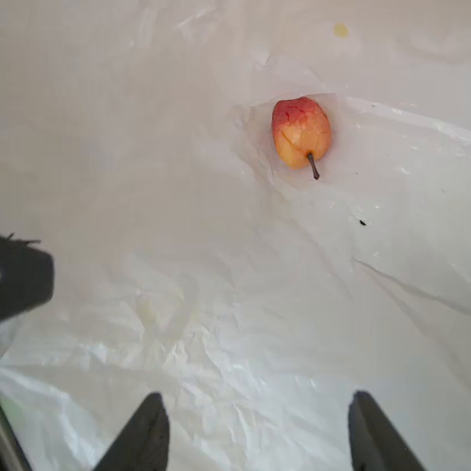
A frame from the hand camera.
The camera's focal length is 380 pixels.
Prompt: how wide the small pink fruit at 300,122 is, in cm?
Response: 4.7 centimeters

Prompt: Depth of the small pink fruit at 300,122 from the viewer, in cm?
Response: 31.1 centimeters

